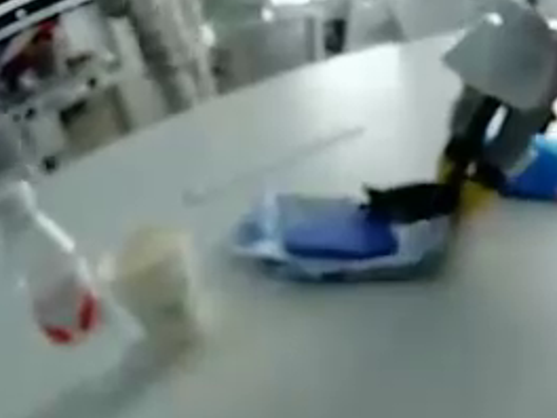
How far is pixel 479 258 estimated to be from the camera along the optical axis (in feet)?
1.180

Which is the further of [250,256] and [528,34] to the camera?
[250,256]

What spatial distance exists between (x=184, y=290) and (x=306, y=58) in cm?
178.2

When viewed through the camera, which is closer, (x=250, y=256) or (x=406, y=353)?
(x=406, y=353)

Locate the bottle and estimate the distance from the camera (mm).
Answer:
(39,264), 272 mm

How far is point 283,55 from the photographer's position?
1.966 m

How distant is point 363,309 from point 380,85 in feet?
2.308

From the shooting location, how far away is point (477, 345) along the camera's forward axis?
0.277 m

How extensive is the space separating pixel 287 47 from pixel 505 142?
1755 mm

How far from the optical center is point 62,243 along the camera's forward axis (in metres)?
0.286

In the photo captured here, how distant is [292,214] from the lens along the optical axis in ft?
1.540

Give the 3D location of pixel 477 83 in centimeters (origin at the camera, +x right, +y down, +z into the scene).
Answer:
(13.7, -9.5, 28.8)

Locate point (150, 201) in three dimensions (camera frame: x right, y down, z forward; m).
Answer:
(-0.188, -0.016, 0.649)

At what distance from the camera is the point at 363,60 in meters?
1.222

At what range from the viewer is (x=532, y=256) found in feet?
1.127

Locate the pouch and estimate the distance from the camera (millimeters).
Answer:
(334, 235), 415 millimeters

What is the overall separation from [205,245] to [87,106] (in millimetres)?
3567

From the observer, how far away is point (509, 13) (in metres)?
0.253

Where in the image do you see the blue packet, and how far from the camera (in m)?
[545,169], 0.420 m

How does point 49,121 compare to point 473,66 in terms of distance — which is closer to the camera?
point 473,66
